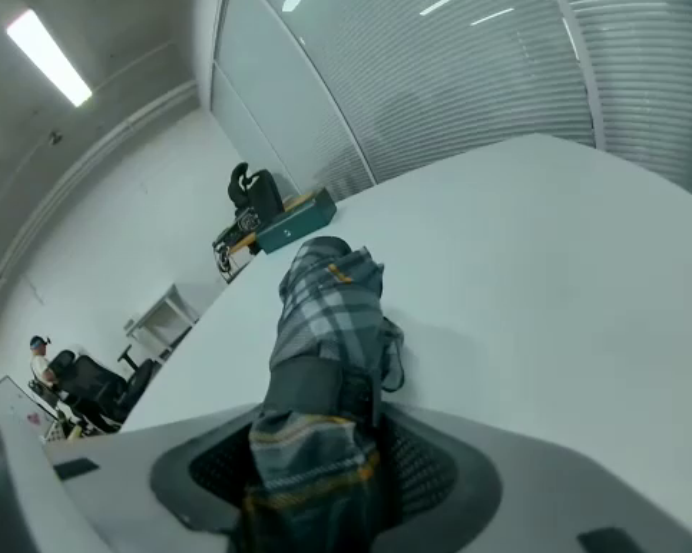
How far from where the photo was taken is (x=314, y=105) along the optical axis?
1.136 m

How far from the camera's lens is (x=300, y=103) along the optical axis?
3.929 feet

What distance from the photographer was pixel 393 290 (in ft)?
0.812

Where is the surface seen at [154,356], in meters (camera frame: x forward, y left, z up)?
(2.289, 2.707, -1.106)

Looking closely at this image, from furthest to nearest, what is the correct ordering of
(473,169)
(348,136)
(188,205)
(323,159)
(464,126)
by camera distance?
(188,205), (323,159), (348,136), (464,126), (473,169)

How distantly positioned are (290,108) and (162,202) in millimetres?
2182

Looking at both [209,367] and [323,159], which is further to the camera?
[323,159]

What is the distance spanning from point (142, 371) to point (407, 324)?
90.89 inches

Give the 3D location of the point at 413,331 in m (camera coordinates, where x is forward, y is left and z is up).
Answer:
(0.188, -0.061, -0.049)

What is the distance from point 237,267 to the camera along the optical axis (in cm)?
281.7

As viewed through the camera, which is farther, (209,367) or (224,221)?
(224,221)

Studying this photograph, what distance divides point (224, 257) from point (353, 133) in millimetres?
1228

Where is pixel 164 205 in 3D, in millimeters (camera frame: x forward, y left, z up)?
(2212, 2329, 959)

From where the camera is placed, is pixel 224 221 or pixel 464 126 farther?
pixel 224 221

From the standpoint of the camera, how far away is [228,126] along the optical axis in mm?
2138

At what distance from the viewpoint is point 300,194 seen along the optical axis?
207.9cm

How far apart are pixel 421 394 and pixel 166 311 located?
3.414 meters

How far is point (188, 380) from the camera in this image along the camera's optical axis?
12.05 inches

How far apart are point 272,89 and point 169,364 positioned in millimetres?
1777

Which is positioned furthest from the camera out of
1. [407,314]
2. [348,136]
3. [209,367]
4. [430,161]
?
[348,136]

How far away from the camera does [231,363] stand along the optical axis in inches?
11.21

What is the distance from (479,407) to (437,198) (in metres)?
0.375

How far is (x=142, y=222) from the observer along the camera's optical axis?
2.098m
